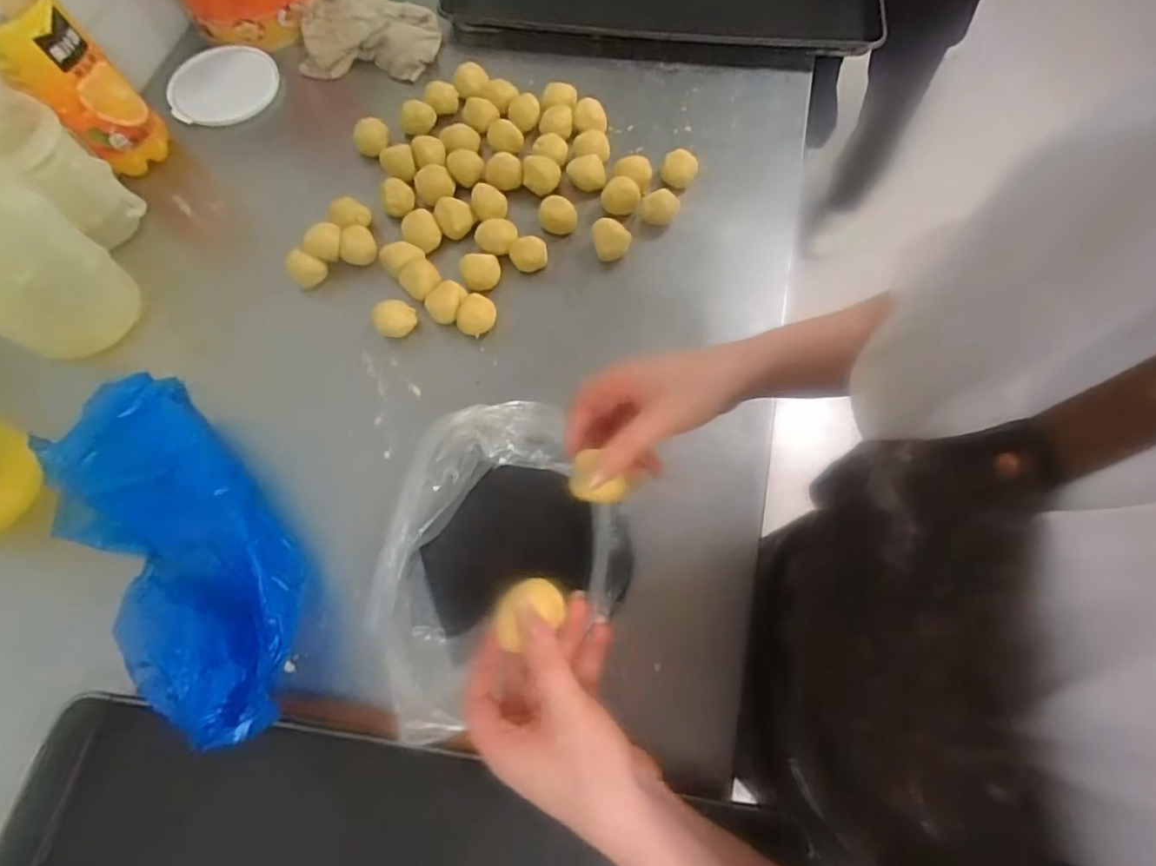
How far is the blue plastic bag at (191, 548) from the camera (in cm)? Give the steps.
Edges: (105, 386), (273, 723)
Actual span ≈ 32.2 cm
Apparent span = √((273 − 105)² + (723 − 386)²) = 377 px
Focal length ≈ 610 px
Depth = focal length × actual span / apparent span = 610 × 32.2 / 377 = 52.1 cm
